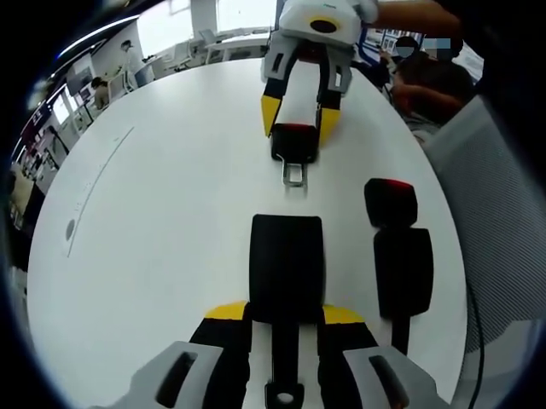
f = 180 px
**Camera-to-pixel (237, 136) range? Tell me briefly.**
The range from the camera to pixel (237, 136) is 8.3in.

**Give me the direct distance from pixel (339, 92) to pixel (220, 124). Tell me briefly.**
Taking depth into account, pixel (339, 92) and pixel (220, 124) are 6.6in apart.

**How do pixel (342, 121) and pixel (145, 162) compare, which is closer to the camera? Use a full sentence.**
When pixel (342, 121) and pixel (145, 162) are compared by distance to the camera, the closer is pixel (145, 162).

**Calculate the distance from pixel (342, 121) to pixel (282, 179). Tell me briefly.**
Between pixel (342, 121) and pixel (282, 179), the distance is 6.0in.

